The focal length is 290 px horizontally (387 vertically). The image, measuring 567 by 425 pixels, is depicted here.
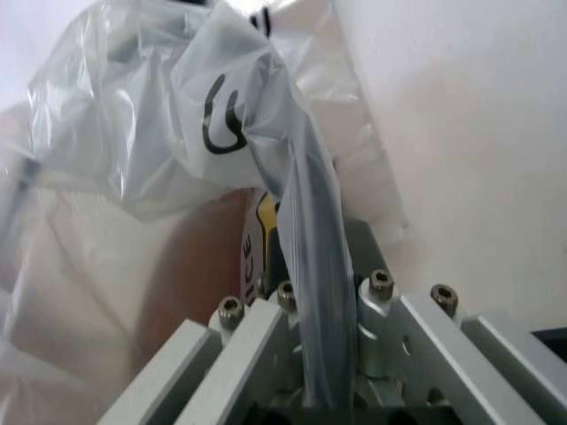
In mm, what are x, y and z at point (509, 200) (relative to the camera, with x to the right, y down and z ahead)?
(275, -13, 341)

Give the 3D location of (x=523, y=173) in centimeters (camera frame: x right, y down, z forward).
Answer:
(27.7, -3.6, 32.5)

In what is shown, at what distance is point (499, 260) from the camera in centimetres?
37.5

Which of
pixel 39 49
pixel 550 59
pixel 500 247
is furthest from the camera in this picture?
pixel 39 49

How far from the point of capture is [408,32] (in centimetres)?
29.9

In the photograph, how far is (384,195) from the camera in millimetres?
373

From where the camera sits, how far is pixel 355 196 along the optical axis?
0.373m

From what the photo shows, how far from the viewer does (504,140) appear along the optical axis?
0.317m

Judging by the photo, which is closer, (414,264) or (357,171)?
(357,171)

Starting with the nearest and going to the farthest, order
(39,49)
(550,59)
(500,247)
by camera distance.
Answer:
(550,59) < (500,247) < (39,49)

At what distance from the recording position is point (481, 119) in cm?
31.4

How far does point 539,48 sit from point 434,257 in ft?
0.687

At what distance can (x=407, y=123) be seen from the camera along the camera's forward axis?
33.7 centimetres

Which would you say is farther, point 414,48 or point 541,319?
point 541,319

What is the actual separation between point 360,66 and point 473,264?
0.835 ft

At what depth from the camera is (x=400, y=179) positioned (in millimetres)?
367

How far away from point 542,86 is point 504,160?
2.52 inches

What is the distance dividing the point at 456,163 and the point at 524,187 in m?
0.077

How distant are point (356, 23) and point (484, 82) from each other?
0.466ft

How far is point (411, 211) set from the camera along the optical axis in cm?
38.0

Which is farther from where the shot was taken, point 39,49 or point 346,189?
point 39,49

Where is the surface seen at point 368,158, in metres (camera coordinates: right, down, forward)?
(0.108, -0.053, 0.356)
